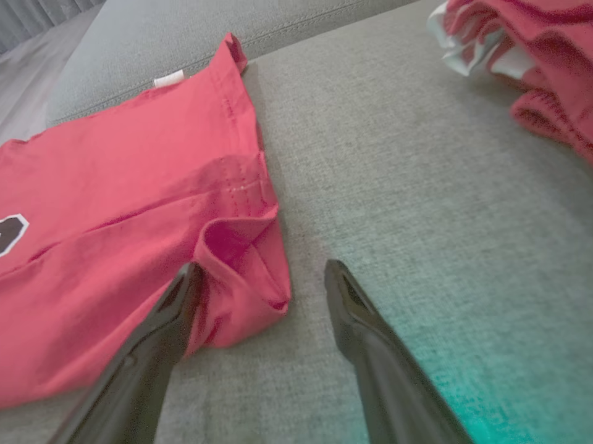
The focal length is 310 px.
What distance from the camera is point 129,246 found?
0.110m

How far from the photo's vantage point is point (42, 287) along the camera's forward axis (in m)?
0.107

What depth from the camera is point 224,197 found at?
112 mm

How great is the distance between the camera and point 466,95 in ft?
0.487

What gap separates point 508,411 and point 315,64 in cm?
20.4

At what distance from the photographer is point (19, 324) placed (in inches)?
3.87

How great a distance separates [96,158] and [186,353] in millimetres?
152

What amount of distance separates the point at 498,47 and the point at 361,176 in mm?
69

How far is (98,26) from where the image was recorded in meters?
0.496

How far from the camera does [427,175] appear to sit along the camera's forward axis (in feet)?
0.401

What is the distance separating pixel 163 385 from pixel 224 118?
0.136 metres

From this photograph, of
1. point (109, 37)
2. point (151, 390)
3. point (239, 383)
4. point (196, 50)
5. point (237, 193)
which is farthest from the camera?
point (109, 37)

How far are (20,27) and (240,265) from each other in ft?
13.093

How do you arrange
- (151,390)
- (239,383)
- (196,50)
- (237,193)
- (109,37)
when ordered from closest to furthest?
(151,390)
(239,383)
(237,193)
(196,50)
(109,37)

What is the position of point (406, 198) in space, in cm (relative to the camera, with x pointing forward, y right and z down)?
(11.7, 4.0, -0.8)

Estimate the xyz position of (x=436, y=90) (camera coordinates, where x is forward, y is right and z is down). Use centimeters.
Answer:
(15.6, 6.5, -6.2)

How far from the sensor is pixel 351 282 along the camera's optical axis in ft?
0.304

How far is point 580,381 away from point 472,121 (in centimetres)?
10.1

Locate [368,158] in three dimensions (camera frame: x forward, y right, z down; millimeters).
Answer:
(134, 29, -26)

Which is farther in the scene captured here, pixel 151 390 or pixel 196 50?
pixel 196 50

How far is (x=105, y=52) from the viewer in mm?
412

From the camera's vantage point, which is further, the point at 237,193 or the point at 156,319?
the point at 237,193

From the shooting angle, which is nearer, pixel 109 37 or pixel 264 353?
pixel 264 353
